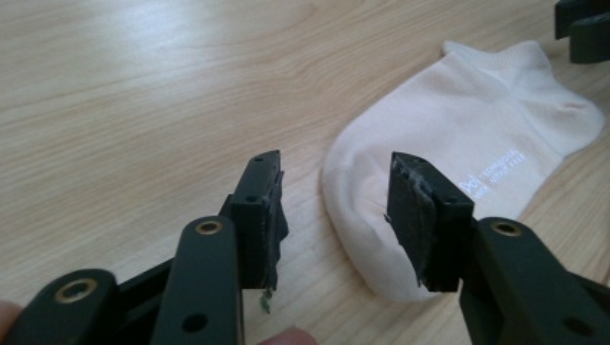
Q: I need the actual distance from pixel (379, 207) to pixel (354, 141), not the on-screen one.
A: ~1.2in
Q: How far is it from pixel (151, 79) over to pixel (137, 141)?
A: ~1.4in
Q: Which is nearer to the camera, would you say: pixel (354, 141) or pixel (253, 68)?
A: pixel (354, 141)
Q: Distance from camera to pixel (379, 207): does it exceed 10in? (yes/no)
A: no
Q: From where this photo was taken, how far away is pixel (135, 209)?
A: ~4.5in
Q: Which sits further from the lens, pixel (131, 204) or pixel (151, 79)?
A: pixel (151, 79)
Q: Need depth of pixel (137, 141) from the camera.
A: ~5.1in
